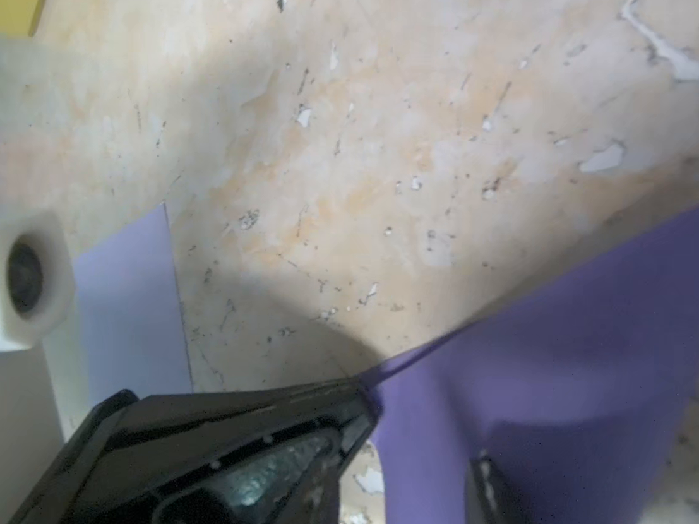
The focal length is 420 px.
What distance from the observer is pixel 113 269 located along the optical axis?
0.979 feet

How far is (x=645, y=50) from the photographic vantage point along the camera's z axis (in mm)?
91

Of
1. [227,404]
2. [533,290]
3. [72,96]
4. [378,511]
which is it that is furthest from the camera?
[72,96]

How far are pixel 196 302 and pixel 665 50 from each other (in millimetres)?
218

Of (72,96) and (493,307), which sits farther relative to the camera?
(72,96)

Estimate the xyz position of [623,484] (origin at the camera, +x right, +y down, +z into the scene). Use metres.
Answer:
(0.066, 0.050, 0.098)

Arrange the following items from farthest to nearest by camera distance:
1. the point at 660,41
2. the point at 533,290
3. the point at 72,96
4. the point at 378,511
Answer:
the point at 72,96
the point at 378,511
the point at 533,290
the point at 660,41

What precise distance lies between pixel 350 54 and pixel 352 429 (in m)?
0.12

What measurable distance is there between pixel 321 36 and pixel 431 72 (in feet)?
0.17

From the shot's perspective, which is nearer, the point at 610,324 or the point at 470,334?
the point at 610,324

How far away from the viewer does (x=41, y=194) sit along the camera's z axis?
15.18 inches

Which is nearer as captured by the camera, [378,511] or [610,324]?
[610,324]

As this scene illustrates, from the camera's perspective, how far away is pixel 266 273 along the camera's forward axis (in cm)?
19.1

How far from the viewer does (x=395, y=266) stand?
0.14 m

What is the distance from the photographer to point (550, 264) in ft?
0.36

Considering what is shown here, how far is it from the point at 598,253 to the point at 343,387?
0.272ft

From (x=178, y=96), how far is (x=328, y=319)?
146mm

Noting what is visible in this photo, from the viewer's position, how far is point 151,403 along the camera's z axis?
144mm

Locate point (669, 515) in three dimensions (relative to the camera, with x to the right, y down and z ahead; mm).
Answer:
(76, 56, 96)

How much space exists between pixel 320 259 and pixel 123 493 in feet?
0.29

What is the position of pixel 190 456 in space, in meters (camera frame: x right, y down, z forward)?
(-0.041, 0.048, 0.119)

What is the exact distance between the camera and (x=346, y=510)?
16.8 centimetres

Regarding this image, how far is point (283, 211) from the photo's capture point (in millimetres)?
180
